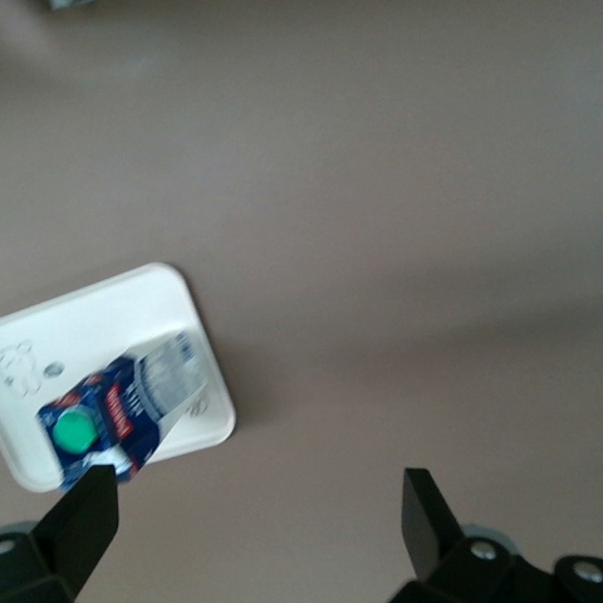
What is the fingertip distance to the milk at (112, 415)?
27.5 centimetres.
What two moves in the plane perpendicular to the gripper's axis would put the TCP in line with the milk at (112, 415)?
13.8 centimetres left, 5.9 centimetres down.
